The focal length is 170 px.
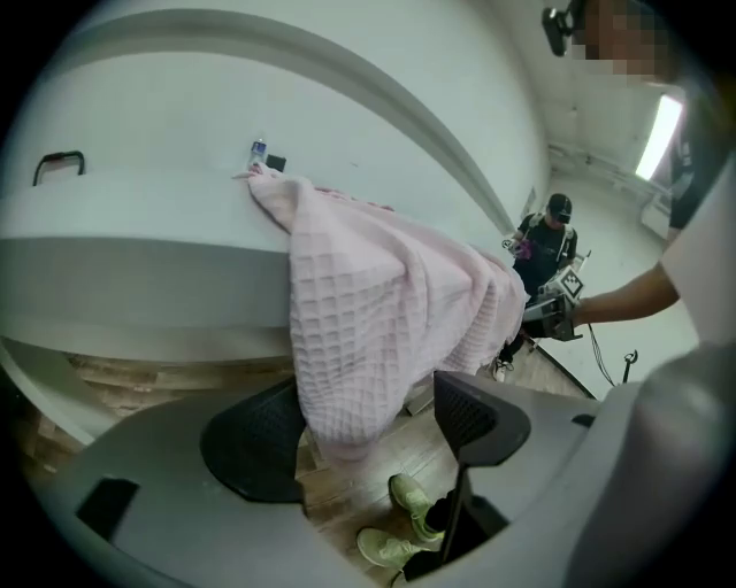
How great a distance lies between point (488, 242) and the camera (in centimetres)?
204.5

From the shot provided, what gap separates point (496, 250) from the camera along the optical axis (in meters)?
2.32

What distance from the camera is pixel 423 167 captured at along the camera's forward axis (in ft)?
3.34

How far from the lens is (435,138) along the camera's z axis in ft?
3.00

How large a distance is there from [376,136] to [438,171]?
56.6 centimetres

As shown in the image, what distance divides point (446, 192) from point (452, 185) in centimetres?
8.8

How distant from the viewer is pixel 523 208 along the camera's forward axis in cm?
183.4

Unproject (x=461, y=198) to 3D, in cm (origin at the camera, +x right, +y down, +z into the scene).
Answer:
(81.4, -85.8, 135.0)

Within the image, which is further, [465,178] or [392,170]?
[465,178]

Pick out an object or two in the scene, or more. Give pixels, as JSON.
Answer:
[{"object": "robe", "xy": [346, 323]}]

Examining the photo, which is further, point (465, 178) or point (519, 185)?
point (519, 185)

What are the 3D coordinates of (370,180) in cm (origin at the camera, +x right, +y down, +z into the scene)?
(-0.4, -66.7, 92.5)

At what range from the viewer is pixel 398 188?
103.9 centimetres

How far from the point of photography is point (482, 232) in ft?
6.01

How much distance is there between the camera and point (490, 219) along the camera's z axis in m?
1.78

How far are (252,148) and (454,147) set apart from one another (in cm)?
124.7

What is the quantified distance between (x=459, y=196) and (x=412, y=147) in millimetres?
681

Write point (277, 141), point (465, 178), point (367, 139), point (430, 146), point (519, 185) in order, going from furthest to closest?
point (519, 185), point (465, 178), point (430, 146), point (367, 139), point (277, 141)
